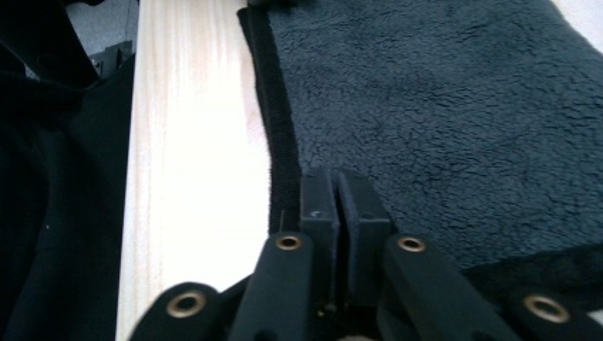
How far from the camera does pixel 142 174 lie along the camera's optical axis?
0.503 ft

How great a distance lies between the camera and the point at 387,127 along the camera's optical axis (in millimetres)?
135

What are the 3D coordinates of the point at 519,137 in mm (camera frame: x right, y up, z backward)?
(85, 13, -119)

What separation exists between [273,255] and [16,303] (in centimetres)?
20.4

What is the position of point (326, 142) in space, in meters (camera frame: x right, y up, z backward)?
(0.011, 0.012, -0.135)

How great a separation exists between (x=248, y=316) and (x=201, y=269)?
8.3 centimetres

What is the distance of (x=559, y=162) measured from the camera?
10.8cm

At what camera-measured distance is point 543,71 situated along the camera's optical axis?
0.451 feet

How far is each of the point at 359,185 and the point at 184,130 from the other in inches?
4.31

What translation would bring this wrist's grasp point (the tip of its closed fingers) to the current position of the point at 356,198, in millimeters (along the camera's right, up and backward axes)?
(6, -1, 30)

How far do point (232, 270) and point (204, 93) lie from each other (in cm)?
10.0

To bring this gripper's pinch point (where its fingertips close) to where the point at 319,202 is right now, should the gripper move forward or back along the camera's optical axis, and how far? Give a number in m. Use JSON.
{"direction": "back", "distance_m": 0.030}

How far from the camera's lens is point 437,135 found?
127mm

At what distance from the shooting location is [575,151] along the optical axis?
0.11 meters

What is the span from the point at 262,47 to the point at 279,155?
7.9cm

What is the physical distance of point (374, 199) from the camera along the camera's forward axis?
8.2 centimetres

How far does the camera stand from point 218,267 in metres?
0.12

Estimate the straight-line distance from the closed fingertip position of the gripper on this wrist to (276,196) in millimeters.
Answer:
20

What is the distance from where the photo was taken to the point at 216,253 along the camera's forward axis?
0.419 ft

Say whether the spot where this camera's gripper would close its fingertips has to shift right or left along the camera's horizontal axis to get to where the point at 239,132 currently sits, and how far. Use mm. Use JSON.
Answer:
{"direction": "left", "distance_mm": 39}

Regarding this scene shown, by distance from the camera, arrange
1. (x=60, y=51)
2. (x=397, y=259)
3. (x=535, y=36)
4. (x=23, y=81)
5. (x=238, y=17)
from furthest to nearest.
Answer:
(x=60, y=51) > (x=23, y=81) > (x=238, y=17) > (x=535, y=36) > (x=397, y=259)

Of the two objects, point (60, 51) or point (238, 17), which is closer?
point (238, 17)

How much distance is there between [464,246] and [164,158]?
137 millimetres

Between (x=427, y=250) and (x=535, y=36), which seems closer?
(x=427, y=250)

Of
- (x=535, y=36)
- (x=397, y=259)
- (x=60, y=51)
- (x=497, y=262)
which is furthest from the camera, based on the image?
(x=60, y=51)

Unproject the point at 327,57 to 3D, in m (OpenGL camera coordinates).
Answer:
(0.015, 0.062, -0.169)
